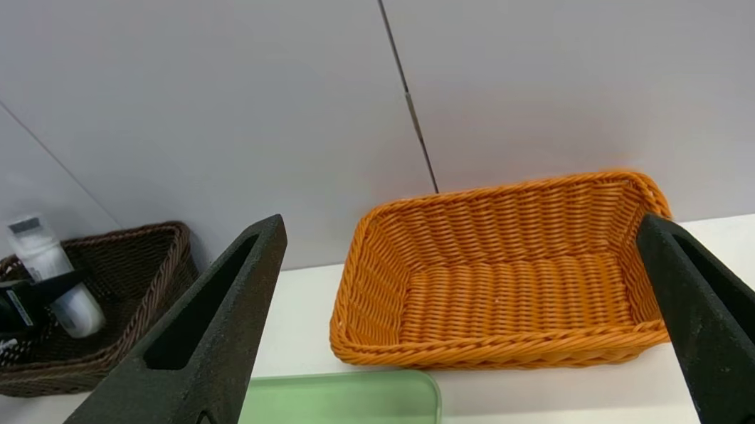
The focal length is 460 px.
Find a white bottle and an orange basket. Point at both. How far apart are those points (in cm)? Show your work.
White bottle: at (32, 237), depth ≈ 49.8 cm
Orange basket: at (493, 282), depth ≈ 49.6 cm
Gap across the image ≈ 50.3 cm
Depth gap = 49.8 − 49.6 = 0.2 cm
Straight-line distance = √(gap across the image² + depth gap²) = √(50.3² + 0.2²) = 50.3 cm
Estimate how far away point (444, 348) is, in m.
0.362
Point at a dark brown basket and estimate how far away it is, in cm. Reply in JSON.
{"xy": [136, 262], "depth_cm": 59.1}
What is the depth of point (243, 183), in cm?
51.5
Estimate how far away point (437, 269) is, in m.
0.532
